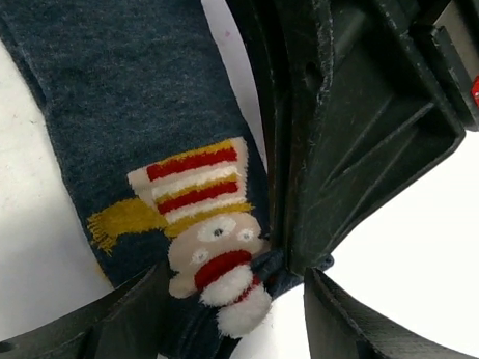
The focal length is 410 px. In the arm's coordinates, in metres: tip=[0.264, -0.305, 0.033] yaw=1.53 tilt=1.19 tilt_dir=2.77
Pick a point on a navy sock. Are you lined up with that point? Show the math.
Navy sock: at (116, 57)
Where the gripper would land if lowered vertically: (233, 275)
Gap right in the image: about -0.045 m
Gap up in the image: about 0.075 m
Image right, in the arm's axes = (cos(yaw), sin(yaw)) = (cos(1.53), sin(1.53)) = (0.041, 0.999)
Image up, in the arm's axes = (-sin(yaw), cos(yaw)) = (-0.999, 0.041)
Move = gap right * image right + gap up * image up = -0.045 * (0.041, 0.999) + 0.075 * (-0.999, 0.041) = (-0.077, -0.042) m
Target = tip + move = (0.264, -0.305) + (-0.077, -0.042) = (0.187, -0.347) m
Distance to move = sqrt((-0.077)^2 + (-0.042)^2) = 0.088 m
Lined up (within 0.02 m)? 0.088 >= 0.02, so no
